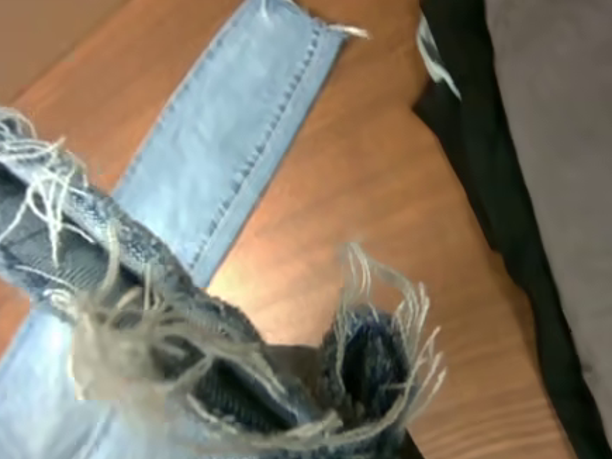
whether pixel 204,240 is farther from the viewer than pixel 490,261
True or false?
true

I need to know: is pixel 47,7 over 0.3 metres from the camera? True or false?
true

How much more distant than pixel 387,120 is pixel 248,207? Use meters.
~0.061 metres

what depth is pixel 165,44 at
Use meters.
~0.516 metres

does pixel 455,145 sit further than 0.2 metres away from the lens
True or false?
true

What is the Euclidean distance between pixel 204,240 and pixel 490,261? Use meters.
~0.283 metres

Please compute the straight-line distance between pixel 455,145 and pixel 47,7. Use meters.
~0.465 metres

